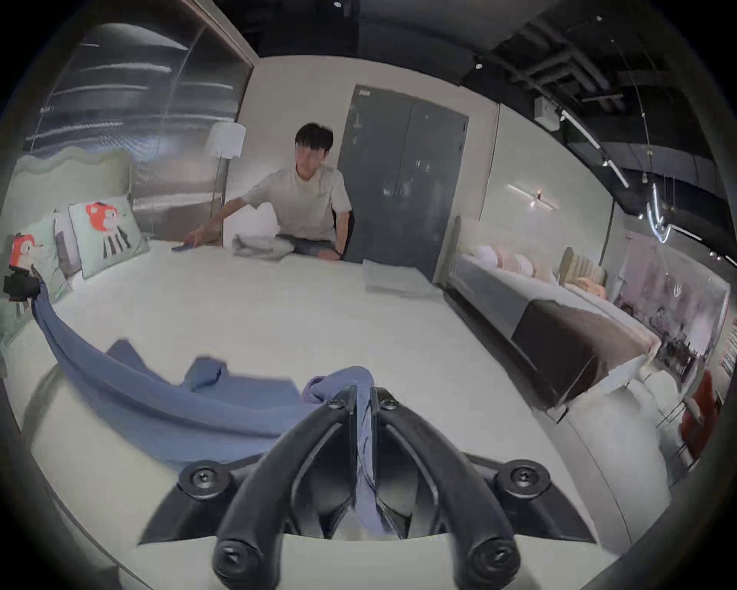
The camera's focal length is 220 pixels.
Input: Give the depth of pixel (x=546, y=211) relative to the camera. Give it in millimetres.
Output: Around 2446 millimetres.
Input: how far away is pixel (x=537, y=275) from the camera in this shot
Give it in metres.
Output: 2.197 metres, roughly.
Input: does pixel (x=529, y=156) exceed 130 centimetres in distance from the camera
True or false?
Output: True
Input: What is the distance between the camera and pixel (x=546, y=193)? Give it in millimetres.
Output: It's roughly 2331 millimetres from the lens.
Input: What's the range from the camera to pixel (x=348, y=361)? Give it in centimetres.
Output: Its depth is about 39.9 centimetres.
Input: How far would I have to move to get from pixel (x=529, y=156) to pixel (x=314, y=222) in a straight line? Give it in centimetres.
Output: My estimate is 316.5 centimetres.
